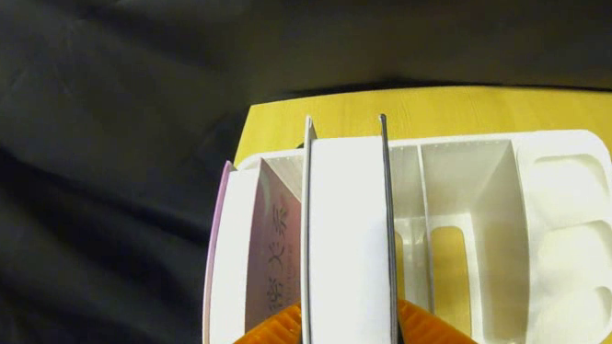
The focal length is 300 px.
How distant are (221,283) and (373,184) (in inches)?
4.05

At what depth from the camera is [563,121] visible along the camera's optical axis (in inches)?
15.51

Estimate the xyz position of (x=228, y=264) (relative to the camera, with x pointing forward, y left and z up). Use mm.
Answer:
(154, 45, -58)

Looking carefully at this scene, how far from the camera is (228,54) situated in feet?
1.39

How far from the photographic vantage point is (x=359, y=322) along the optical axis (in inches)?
3.99

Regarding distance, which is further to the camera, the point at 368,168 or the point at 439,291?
the point at 439,291

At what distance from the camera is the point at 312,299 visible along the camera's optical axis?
110mm

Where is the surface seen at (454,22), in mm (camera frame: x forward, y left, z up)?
(320, -194, 239)

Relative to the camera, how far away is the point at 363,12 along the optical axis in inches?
12.99

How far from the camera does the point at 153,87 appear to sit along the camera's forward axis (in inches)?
17.83

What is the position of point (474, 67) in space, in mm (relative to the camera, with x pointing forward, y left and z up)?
(407, -275, 205)

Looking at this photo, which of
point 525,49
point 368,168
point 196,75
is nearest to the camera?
point 368,168

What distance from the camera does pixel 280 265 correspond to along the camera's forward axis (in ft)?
0.64

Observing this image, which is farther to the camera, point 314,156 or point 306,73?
point 306,73

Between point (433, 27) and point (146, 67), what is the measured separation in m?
0.45

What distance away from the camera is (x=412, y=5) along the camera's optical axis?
0.30 meters

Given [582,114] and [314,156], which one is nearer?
[314,156]

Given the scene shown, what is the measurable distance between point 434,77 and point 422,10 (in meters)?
0.17

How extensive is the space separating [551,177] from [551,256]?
86 millimetres

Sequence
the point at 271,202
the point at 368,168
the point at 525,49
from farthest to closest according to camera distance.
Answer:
the point at 525,49 → the point at 271,202 → the point at 368,168

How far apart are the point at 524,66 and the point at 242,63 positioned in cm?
47.7

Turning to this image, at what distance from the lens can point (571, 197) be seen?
191 mm

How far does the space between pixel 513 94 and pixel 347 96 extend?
332mm
